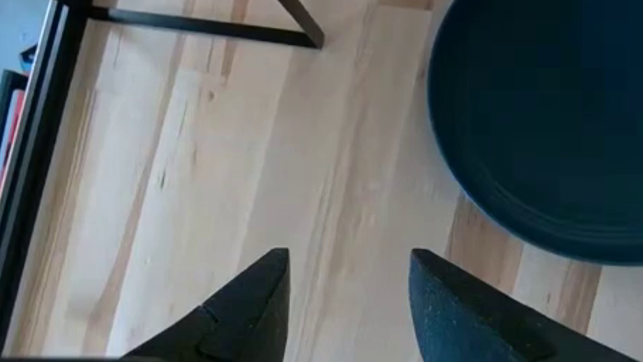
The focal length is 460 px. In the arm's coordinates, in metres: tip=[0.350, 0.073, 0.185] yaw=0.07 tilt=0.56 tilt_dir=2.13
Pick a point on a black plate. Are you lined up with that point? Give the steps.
Black plate: at (598, 58)
Spot straight below the gripper: (416, 259)
Gap right in the image ≈ 0.110 m
Gap up in the image ≈ 0.117 m
Image right, in the arm's axes = (cos(yaw), sin(yaw)) = (cos(0.07), sin(0.07)) = (0.998, 0.070)
Image up, in the arm's axes = (-sin(yaw), cos(yaw)) = (-0.070, 0.998)
Move = gap right · image right + gap up · image up = 0.110 · (0.998, 0.070) + 0.117 · (-0.070, 0.998) = (0.102, 0.124) m
Target = tip + move = (0.350, 0.073) + (0.102, 0.124) = (0.452, 0.197) m
Distance to move = √(0.102² + 0.124²) = 0.161 m
Lined up (within 0.02 m)? 0.161 ≥ 0.02, so no
